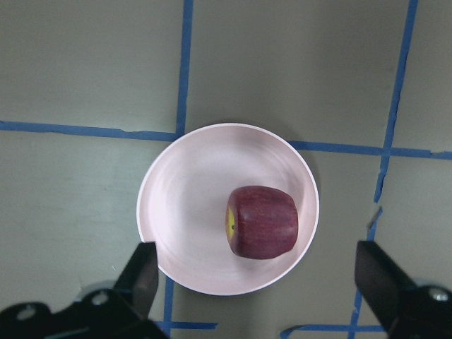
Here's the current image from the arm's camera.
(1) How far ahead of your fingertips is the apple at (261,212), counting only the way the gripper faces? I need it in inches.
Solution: Estimated 5.8 in.
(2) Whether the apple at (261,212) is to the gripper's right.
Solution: Yes
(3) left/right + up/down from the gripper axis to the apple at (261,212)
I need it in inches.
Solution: Shift 0.5 in right and 1.3 in down.
